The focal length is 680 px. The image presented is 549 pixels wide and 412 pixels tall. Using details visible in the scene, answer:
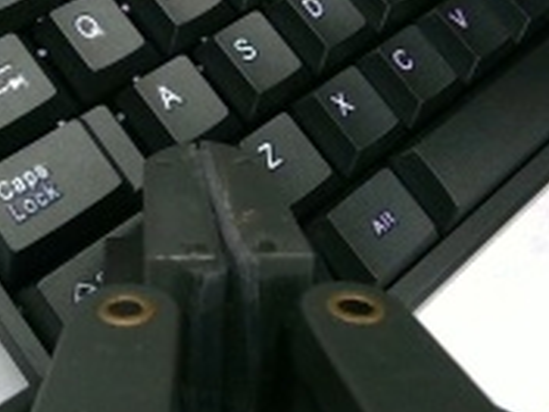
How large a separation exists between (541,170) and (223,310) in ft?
0.32

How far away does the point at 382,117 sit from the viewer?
13.4 cm

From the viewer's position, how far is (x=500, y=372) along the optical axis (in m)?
0.15

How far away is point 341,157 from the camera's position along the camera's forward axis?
0.13 m

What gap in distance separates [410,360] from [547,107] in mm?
105

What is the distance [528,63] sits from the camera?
0.15 meters

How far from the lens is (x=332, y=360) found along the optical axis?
6.4 centimetres

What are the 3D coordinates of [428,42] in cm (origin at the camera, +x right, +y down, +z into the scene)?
(3.1, -3.4, 14.7)

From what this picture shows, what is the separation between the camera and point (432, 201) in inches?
5.36

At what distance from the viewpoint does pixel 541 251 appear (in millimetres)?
163

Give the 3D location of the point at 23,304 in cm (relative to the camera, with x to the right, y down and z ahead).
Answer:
(-3.9, 1.6, 10.2)

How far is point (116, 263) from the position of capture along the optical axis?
0.289ft

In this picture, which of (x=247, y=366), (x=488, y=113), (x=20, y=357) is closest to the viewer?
(x=247, y=366)

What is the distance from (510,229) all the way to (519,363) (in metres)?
0.03

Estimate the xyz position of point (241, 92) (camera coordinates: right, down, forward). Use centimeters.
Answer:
(-0.6, -2.1, 12.6)

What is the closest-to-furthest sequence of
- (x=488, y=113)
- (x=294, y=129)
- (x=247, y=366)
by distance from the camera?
(x=247, y=366)
(x=294, y=129)
(x=488, y=113)

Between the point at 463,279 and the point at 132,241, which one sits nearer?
the point at 132,241

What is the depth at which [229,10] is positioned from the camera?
13.1 centimetres

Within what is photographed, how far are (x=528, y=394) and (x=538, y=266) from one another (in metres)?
0.03

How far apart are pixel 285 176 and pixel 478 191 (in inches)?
1.60

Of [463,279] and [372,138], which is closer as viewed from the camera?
[372,138]

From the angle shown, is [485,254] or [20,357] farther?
[485,254]

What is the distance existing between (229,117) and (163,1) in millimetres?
25
